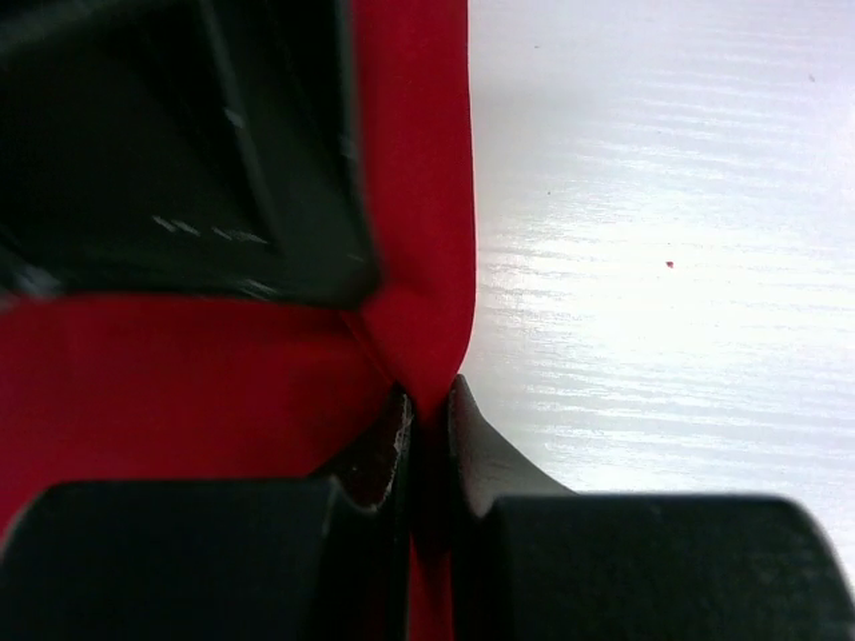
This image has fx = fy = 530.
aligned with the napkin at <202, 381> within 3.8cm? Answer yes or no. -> No
